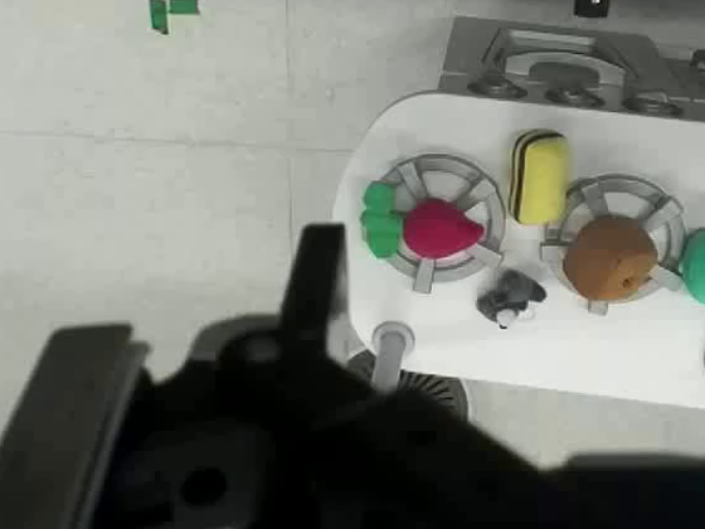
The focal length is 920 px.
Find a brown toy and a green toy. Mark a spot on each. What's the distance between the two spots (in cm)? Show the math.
Brown toy: pixel (613, 257), depth ≈ 81.6 cm
Green toy: pixel (383, 223), depth ≈ 87.3 cm
Gap in the image plane ≈ 20.9 cm
Depth gap = 87.3 − 81.6 = 5.7 cm
Total distance = √(gap in the image plane² + depth gap²) = √(20.9² + 5.7²) = 21.7 cm
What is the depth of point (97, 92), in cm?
139.4
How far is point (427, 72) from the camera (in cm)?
134.2
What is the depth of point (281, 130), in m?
1.392
